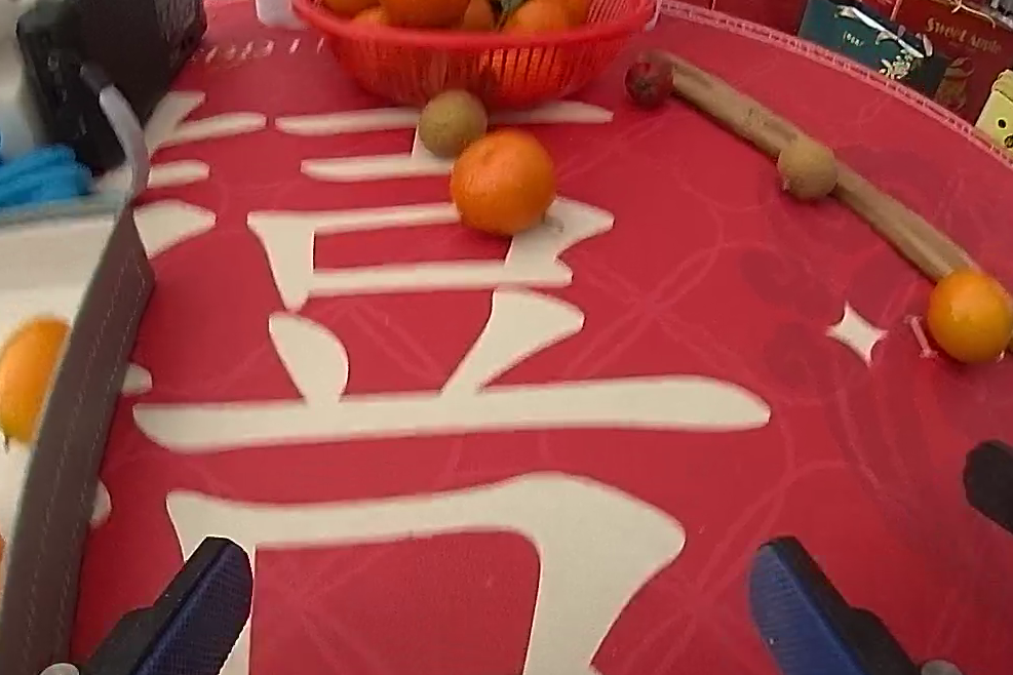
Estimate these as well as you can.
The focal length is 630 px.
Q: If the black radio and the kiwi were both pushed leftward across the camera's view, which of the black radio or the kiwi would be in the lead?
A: the black radio
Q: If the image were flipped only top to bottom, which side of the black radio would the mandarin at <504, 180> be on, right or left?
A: right
